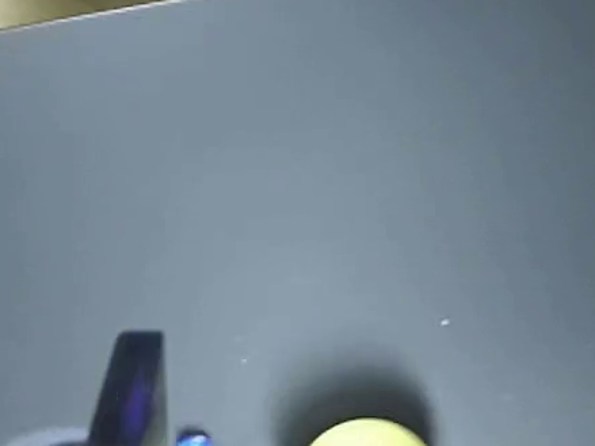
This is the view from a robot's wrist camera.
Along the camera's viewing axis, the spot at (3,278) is 57.9 cm out.
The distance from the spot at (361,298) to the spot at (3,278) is 21.2 cm.
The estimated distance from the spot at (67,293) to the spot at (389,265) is 19.1 cm.
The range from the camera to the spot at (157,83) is 56.6 cm.
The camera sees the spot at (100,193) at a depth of 57.3 cm.
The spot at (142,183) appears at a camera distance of 57.4 cm.
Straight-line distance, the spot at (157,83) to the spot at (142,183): 5.8 cm.
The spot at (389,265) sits 58.6 cm from the camera.
